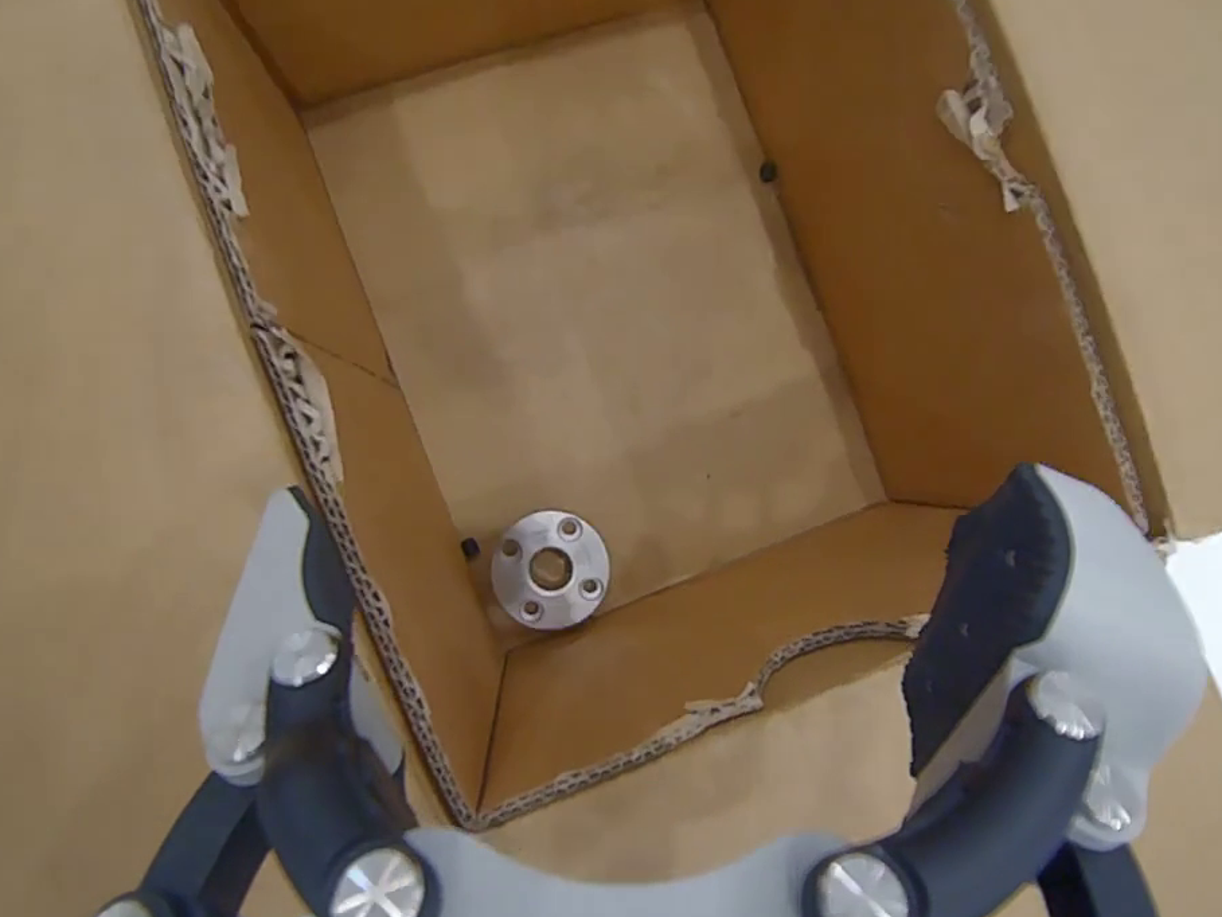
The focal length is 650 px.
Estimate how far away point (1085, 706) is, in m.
0.07
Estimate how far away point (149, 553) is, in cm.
15.3
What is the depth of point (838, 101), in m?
0.26
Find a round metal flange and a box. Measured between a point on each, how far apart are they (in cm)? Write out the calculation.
Round metal flange: pixel (553, 558), depth ~ 31.4 cm
Box: pixel (726, 170), depth ~ 33.8 cm
Offset in the image plane ~ 22.1 cm
Depth offset = 33.8 - 31.4 = 2.4 cm
Total distance = sqrt(offset in the image plane**2 + depth offset**2) = sqrt(22.1**2 + 2.4**2) = 22.2 cm
